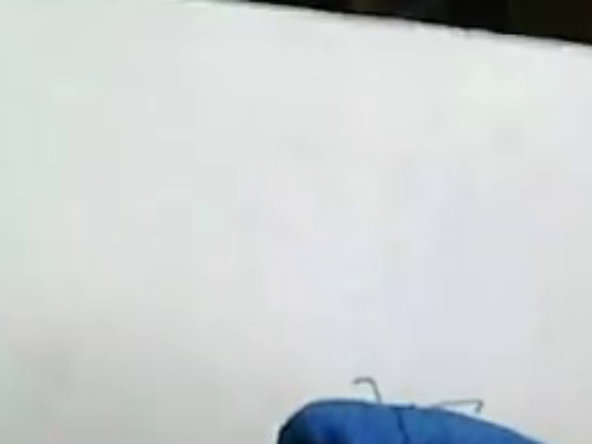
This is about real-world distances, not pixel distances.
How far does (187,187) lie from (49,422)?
103 millimetres

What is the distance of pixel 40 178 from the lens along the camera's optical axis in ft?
1.35

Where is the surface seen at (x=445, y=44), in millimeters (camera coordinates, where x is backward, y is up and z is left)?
(-429, 72, -61)

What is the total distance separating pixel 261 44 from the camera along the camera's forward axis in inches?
17.32

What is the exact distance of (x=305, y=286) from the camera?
1.195ft

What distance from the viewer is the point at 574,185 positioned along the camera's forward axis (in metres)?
0.38

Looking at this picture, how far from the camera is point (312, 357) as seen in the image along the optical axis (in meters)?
0.35

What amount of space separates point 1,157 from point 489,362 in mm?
206

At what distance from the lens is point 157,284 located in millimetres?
373

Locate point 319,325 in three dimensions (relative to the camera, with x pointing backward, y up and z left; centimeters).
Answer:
(-35.4, -3.5, -0.8)

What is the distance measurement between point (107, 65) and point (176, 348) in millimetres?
142

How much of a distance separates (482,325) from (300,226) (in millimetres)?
78

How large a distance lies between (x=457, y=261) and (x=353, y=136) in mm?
70

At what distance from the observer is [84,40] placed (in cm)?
45.4

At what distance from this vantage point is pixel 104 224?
1.291ft

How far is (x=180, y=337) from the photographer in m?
0.36

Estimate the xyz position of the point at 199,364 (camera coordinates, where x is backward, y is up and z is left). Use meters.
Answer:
(-0.351, -0.048, 0.032)

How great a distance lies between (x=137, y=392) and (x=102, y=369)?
0.052 feet
